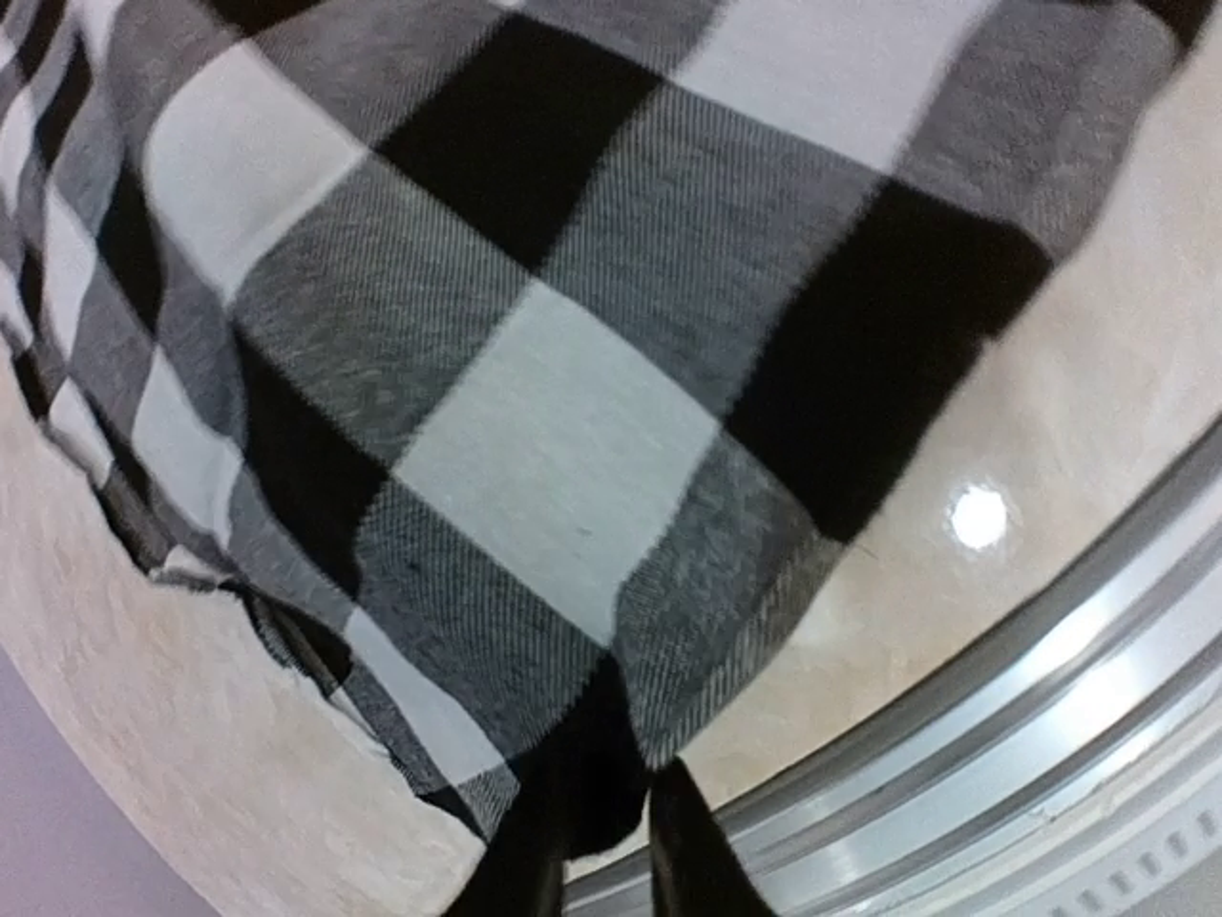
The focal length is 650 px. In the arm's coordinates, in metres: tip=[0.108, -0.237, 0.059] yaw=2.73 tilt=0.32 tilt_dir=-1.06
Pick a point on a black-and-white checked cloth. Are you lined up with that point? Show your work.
Black-and-white checked cloth: pixel (506, 339)
Where the gripper would land: (671, 623)
Gap right in the image ≈ -0.028 m
Gap up in the image ≈ 0.065 m
Image right, in the arm's axes = (cos(yaw), sin(yaw)) = (cos(2.73), sin(2.73)) = (-0.916, 0.400)
Image up, in the arm's axes = (-sin(yaw), cos(yaw)) = (-0.400, -0.916)
Move = gap right * image right + gap up * image up = -0.028 * (-0.916, 0.400) + 0.065 * (-0.400, -0.916) = (0.000, -0.071) m
New position = tip + move = (0.108, -0.237) + (0.000, -0.071) = (0.108, -0.308) m
Distance to move = sqrt(0.000^2 + (-0.071)^2) = 0.071 m
Lined up (within 0.02 m)? 0.071 >= 0.02, so no
